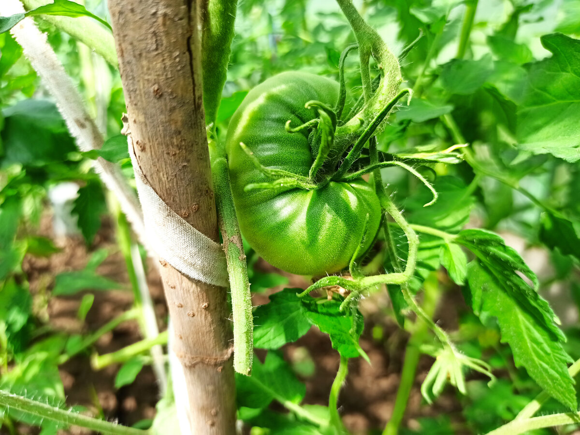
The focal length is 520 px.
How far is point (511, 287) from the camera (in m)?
0.236
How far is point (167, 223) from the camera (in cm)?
19.0
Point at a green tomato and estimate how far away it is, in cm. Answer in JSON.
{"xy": [294, 209], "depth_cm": 19.9}
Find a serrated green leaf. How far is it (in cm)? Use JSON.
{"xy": [522, 335], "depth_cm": 23.0}
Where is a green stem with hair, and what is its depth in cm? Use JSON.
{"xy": [233, 260], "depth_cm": 19.1}
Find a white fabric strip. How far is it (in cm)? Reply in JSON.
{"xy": [179, 235], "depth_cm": 19.2}
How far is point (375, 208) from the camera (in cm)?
20.7
